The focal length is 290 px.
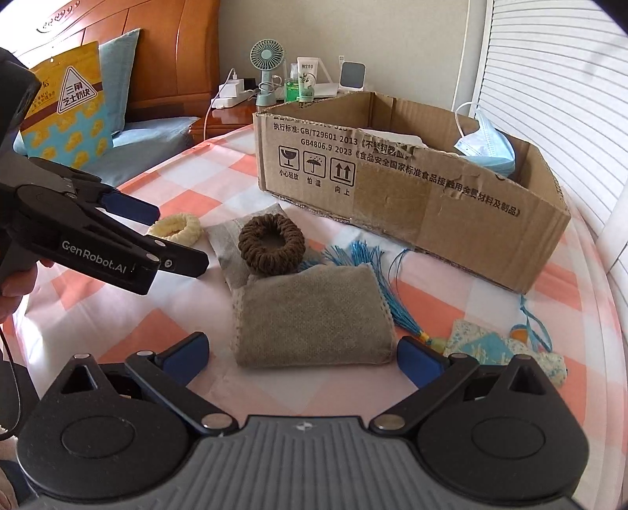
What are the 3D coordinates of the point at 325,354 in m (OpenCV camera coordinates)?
(0.011, 0.041, 0.139)

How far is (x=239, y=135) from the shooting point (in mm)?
382

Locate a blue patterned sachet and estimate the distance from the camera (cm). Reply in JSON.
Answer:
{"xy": [495, 347], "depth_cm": 13.1}

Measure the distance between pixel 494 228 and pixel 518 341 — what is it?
0.246ft

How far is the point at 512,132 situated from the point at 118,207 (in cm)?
81.5

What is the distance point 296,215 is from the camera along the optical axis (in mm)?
244

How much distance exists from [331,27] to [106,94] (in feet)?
2.469

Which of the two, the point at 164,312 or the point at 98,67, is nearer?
the point at 164,312

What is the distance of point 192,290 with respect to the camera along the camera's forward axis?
179 mm

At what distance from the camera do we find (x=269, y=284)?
0.158 metres

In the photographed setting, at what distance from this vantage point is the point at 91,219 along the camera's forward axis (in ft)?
0.379

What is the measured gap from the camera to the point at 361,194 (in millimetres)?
209

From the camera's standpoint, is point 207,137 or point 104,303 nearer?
point 104,303

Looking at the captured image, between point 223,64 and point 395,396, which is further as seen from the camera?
point 223,64

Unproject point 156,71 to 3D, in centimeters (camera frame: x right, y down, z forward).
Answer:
(-47.0, -63.2, 69.0)

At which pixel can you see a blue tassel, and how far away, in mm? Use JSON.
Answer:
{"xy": [397, 308], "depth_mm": 166}

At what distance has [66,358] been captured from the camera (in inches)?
5.21

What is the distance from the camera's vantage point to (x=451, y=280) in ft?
0.627

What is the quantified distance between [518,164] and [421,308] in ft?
0.984
